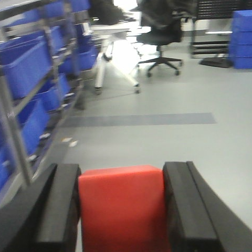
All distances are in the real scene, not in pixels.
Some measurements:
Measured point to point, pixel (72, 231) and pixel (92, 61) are 2.6 metres apart.
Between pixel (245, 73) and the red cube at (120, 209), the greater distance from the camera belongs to pixel (245, 73).
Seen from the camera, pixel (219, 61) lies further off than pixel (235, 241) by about 3.3 metres.
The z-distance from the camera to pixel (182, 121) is 2.2 metres.
